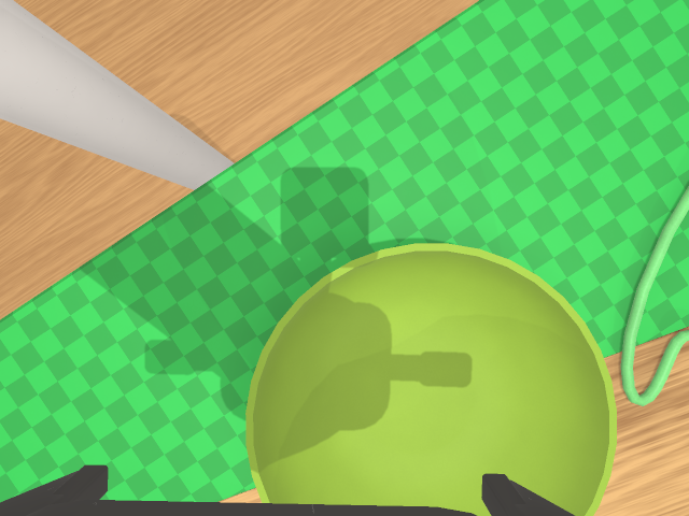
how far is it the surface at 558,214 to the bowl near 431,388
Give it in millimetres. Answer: 106
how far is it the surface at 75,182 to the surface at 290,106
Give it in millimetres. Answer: 572
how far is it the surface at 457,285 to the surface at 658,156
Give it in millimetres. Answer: 121
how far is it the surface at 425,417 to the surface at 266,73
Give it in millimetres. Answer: 1090
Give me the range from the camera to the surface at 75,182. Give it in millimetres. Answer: 1150
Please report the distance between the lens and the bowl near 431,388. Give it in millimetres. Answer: 224
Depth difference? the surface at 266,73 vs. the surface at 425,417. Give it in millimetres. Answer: 917
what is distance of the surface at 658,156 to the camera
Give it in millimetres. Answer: 225
